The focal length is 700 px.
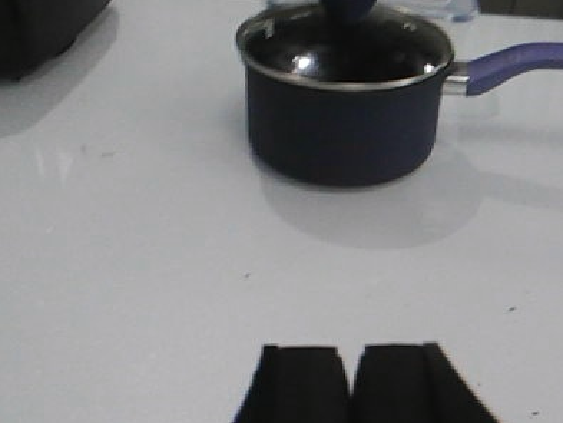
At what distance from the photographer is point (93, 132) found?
62.2cm

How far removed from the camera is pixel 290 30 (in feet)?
1.876

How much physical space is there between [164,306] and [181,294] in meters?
0.014

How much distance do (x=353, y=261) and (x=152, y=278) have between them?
13.3 cm

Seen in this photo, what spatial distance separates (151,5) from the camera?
872 millimetres

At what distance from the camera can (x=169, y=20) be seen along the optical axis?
832 millimetres

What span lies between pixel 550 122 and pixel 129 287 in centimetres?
41.7

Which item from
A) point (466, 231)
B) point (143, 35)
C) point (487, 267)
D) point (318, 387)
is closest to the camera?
point (318, 387)

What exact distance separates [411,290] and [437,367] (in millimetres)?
356

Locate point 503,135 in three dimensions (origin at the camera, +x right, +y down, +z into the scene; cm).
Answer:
(20.1, -6.9, 62.5)

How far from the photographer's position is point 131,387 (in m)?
0.391

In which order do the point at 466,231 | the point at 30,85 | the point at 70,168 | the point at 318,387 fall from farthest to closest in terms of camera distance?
the point at 30,85, the point at 70,168, the point at 466,231, the point at 318,387

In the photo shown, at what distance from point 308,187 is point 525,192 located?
0.566 feet

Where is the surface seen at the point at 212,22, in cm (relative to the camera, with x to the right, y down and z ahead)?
(-7.9, -22.0, 83.0)

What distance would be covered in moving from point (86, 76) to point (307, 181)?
28.3 centimetres

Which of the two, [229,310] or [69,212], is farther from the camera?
[69,212]

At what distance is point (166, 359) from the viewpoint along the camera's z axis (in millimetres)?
408

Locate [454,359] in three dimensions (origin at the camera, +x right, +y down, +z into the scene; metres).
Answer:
(0.101, 0.086, 0.406)

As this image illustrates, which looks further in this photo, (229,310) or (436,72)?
(436,72)

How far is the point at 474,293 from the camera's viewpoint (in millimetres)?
452

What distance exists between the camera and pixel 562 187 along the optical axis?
1.830ft

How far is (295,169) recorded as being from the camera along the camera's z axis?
0.554 meters

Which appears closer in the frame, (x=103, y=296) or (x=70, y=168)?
(x=103, y=296)
